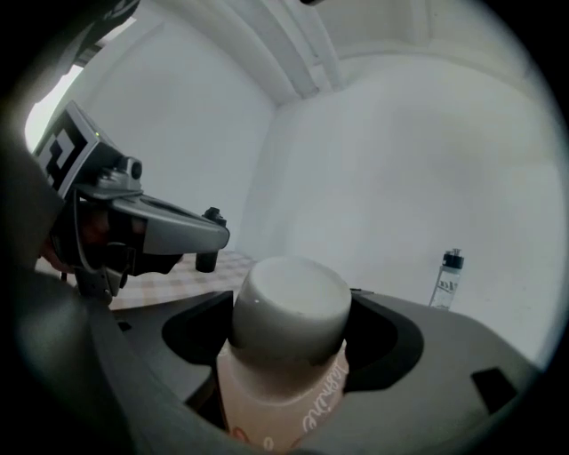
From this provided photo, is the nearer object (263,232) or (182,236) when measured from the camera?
(182,236)

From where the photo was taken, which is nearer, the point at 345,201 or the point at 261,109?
the point at 345,201

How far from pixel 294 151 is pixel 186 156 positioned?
0.555 m

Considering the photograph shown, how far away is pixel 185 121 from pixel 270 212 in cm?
61.8

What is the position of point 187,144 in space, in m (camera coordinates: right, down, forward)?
(-0.442, -0.366, 0.472)

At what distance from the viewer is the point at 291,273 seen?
7.4 cm

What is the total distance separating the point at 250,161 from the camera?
802 mm

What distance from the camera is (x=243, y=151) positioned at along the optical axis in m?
0.740

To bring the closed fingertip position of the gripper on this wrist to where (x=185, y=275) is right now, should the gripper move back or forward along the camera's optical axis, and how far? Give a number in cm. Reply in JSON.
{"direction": "forward", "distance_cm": 22.6}

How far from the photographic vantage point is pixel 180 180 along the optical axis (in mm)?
492

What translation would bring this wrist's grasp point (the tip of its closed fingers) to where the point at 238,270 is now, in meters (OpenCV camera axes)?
(-0.174, 0.126, 0.388)

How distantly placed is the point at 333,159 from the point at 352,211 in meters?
0.268

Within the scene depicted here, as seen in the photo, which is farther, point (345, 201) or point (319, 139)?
point (319, 139)

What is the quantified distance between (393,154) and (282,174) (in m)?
0.548

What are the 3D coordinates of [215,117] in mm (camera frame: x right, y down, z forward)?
(-359, -558, 538)

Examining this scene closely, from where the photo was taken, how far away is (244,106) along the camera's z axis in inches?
25.51

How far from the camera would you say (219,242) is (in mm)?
117

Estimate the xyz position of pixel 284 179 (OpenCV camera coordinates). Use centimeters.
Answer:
(-0.4, -24.4, 70.3)

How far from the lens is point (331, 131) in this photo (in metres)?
0.594

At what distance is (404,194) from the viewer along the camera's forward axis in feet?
1.295

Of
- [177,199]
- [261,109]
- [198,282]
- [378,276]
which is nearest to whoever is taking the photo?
[198,282]

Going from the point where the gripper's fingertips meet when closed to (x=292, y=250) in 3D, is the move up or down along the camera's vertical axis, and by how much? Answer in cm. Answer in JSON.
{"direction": "down", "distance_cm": 6.4}

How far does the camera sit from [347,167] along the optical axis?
53.0 centimetres

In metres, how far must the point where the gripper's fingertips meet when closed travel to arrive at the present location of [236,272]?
0.423

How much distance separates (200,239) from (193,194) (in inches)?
23.99

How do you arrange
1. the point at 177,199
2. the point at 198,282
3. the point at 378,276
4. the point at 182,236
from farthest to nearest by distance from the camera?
the point at 177,199
the point at 378,276
the point at 198,282
the point at 182,236

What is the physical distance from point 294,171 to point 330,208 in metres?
0.281
